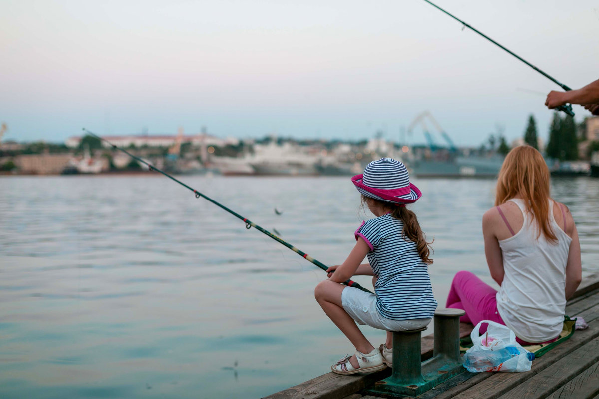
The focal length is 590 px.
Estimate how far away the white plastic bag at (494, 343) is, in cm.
268.2
